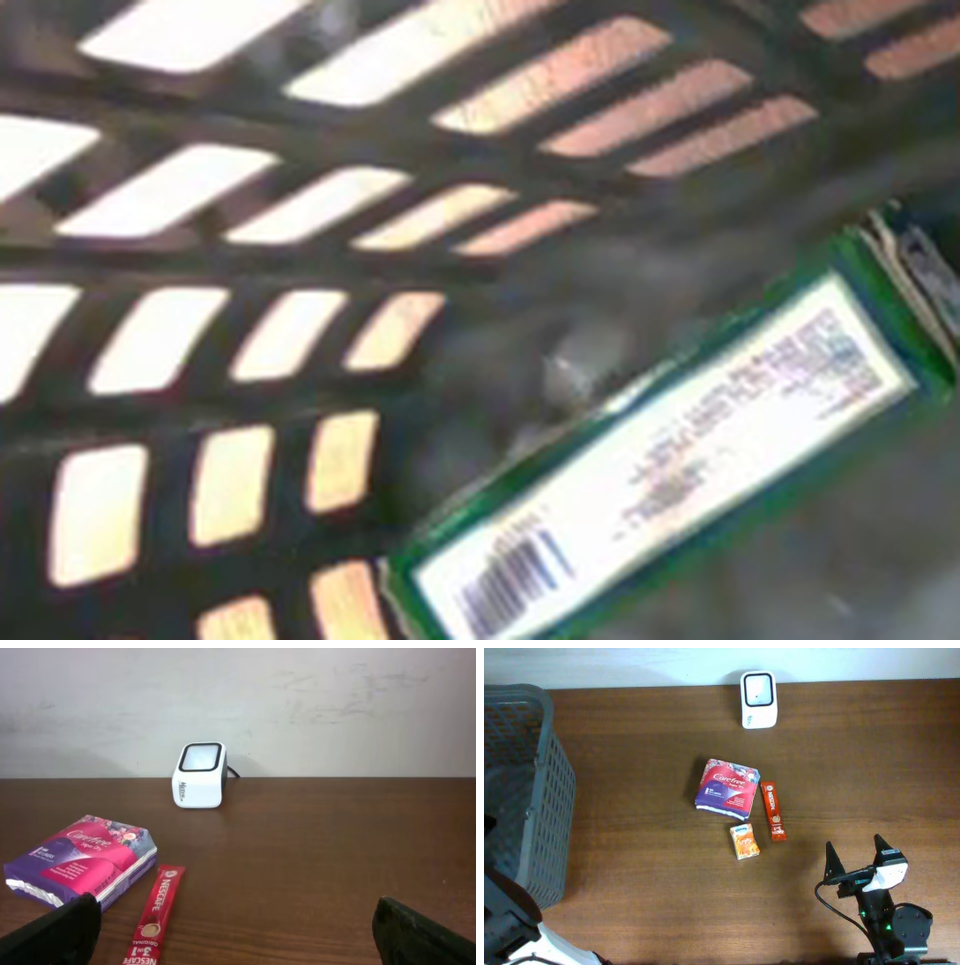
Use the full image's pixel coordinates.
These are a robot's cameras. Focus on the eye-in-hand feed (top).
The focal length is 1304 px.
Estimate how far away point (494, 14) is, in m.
0.115
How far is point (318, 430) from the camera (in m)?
0.204
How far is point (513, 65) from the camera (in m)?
0.129
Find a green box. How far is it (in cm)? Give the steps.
Pixel: (670, 462)
Endpoints: (636, 385), (729, 529)
Apparent span = √((729 - 636)² + (529 - 385)²) = 171 px
Physical span ≈ 2.4 cm
Distance from the camera = focal length × physical span / apparent span = 1304 × 2.4 / 171 = 18.3 cm
